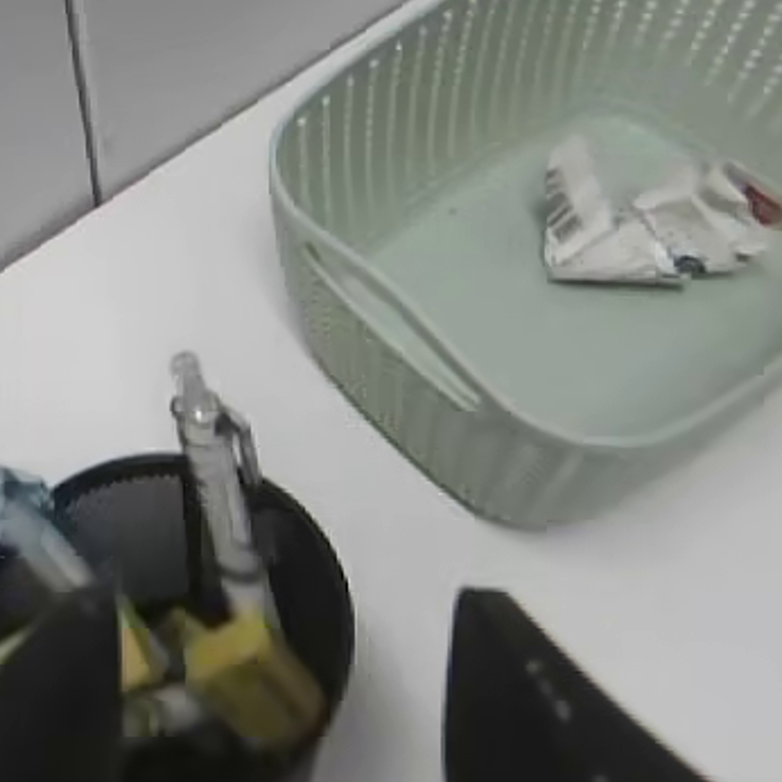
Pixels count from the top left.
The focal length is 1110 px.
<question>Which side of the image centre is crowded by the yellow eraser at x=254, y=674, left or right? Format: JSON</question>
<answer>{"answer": "left"}</answer>
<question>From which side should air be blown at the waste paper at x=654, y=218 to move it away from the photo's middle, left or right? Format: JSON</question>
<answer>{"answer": "left"}</answer>
